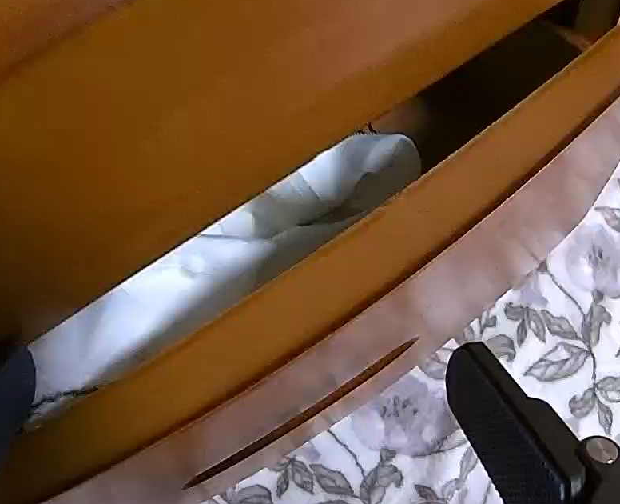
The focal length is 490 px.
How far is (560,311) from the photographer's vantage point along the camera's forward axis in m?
0.26

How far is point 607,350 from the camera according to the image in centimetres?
25.4

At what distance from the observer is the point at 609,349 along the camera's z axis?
25.4 cm

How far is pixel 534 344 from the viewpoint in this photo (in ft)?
0.83

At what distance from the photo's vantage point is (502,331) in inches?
10.09
